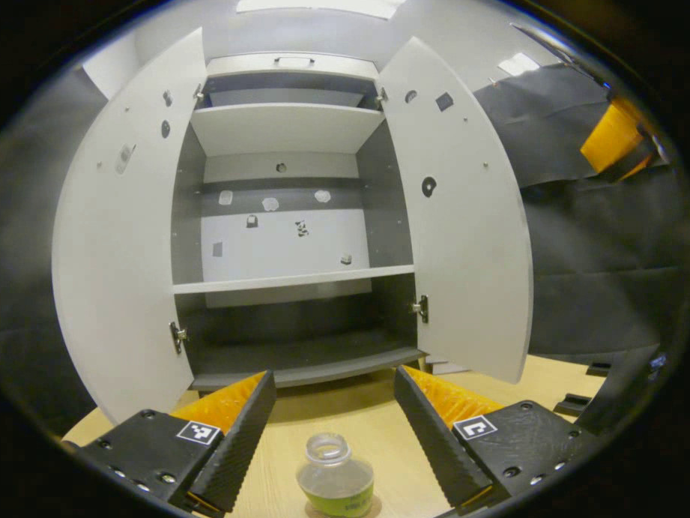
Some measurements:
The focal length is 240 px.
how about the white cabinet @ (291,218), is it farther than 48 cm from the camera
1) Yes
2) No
1
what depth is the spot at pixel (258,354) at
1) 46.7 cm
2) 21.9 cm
1
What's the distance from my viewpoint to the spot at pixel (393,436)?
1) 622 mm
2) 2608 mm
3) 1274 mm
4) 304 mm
4
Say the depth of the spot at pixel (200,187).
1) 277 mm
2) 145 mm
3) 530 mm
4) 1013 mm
3
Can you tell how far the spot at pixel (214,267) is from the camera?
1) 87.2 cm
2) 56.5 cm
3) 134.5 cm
2
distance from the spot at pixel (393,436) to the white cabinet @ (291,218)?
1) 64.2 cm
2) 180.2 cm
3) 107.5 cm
1
